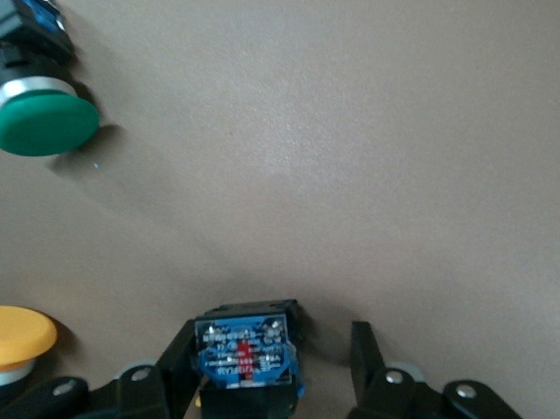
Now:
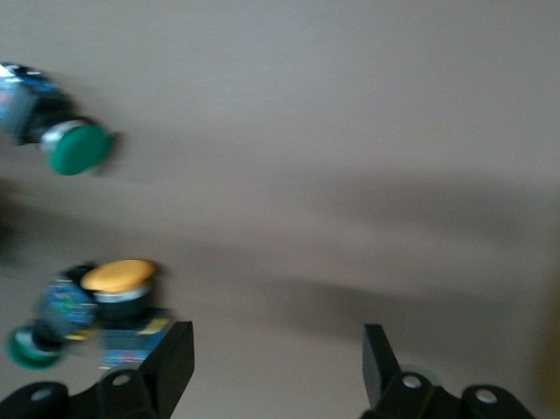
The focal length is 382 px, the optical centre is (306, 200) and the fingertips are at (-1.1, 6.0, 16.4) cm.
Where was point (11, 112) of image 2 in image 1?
out of view
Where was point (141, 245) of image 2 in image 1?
[59, 291]
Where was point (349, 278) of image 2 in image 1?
out of view
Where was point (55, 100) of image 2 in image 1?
[49, 42]
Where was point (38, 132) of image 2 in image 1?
[2, 74]
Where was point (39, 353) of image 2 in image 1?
out of view
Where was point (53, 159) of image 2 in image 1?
out of view
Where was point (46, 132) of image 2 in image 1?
[15, 80]
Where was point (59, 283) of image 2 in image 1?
out of view
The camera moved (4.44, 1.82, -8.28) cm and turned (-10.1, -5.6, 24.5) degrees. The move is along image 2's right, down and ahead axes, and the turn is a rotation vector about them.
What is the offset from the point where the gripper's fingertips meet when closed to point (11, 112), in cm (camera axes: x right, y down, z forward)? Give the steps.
Same point in image 1: out of view, so can't triangulate
Estimated depth ≈ 23.4 cm
Right of the camera ≈ -18.3 cm
Down from the camera ≈ -5.5 cm
Offset = (right, down, depth) - fingertips = (-18.3, -5.5, 23.4) - (-1.1, 6.0, 16.4) = (-17.2, -11.5, 7.0) cm
Between the fingers? no
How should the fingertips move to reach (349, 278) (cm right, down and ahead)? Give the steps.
Same point in image 1: out of view, so can't triangulate
Estimated depth ≈ 24.7 cm
Right of the camera = (x - centre x) * depth / focal length = (349 - 306) * 24.7 / 382 = 2.8 cm
Down from the camera = (y - centre y) * depth / focal length = (278 - 200) * 24.7 / 382 = 5.0 cm
Offset = (right, down, depth) - fingertips = (2.8, 5.0, 24.7) - (-1.1, 6.0, 16.4) = (3.9, -1.0, 8.3) cm
Between the fingers? no
